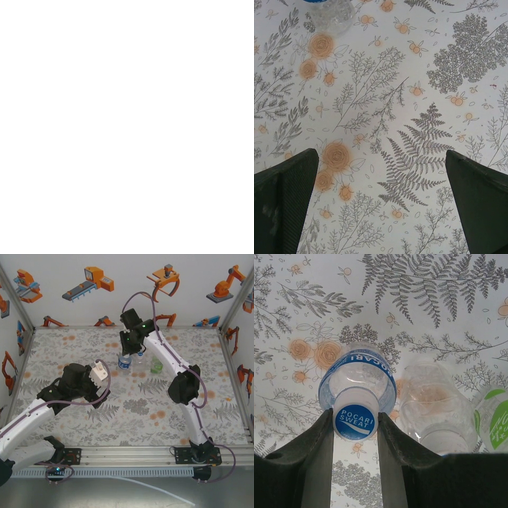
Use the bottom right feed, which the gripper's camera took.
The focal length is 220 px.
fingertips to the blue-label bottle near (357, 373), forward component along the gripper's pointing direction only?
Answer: Roughly 34 mm.
